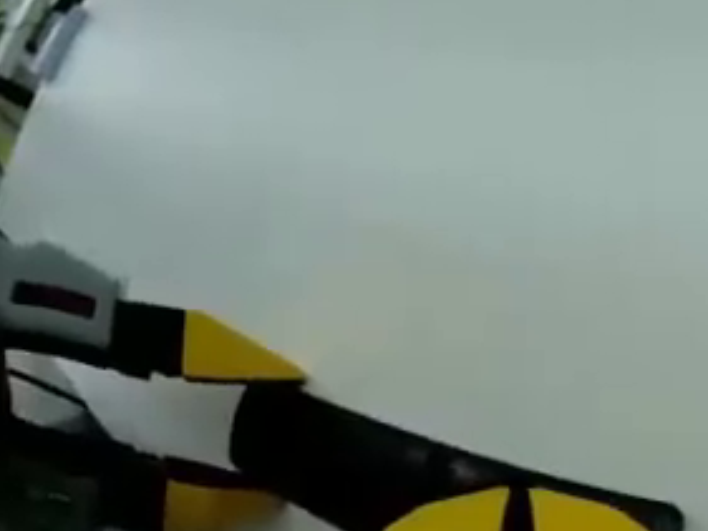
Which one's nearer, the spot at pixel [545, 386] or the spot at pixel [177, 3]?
Of the spot at pixel [545, 386] and the spot at pixel [177, 3], nearest the camera position is the spot at pixel [545, 386].
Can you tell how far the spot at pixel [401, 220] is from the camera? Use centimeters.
The camera sees the spot at pixel [401, 220] at a depth of 18.0 centimetres.
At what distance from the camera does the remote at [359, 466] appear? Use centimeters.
The remote at [359, 466] is at a depth of 15.5 centimetres.
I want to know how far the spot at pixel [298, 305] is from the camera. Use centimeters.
From the look of it, the spot at pixel [298, 305] is 20.1 centimetres from the camera.
